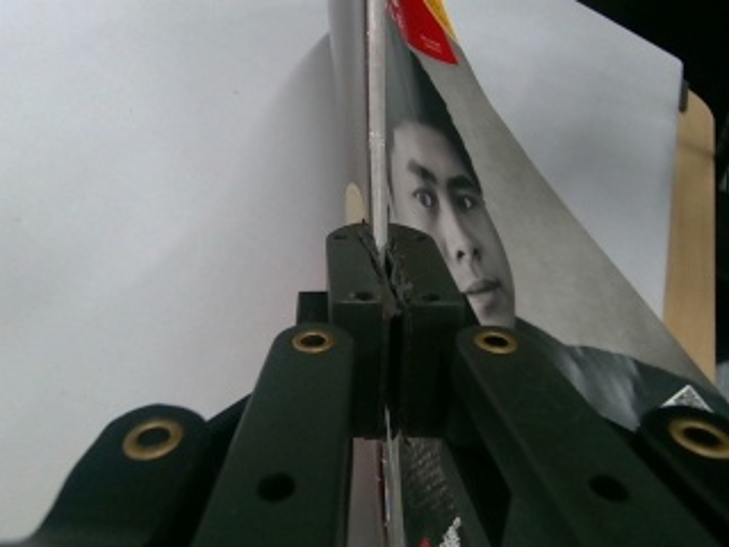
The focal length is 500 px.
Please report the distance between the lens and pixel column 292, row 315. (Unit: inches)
Roughly 7.4 inches.
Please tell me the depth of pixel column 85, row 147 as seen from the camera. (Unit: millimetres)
Estimated at 198 millimetres.
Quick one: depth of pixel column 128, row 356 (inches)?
The depth is 6.4 inches.
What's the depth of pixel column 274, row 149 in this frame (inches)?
Estimated at 8.9 inches.
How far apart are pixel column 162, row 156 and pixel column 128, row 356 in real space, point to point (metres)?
The distance is about 0.090 metres.
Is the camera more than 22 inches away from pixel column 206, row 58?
No
